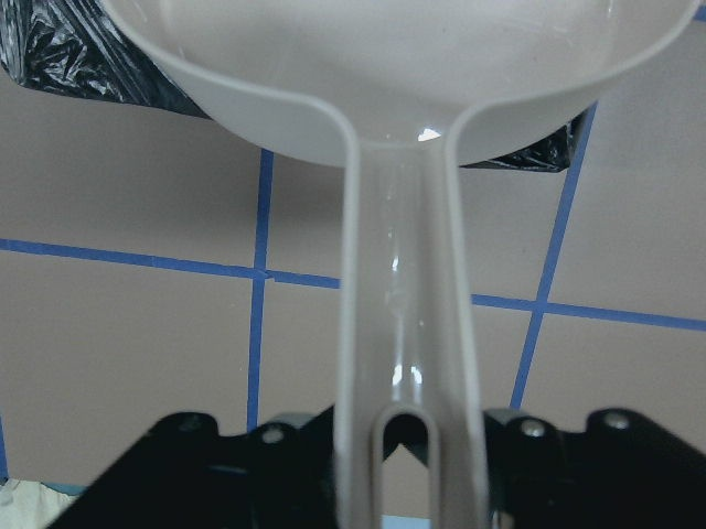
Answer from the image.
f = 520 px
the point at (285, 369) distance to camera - 44.7 centimeters.
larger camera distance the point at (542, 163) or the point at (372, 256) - The point at (542, 163).
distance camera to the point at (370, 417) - 12.2 centimeters.
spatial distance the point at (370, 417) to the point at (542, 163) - 21.2 centimeters.
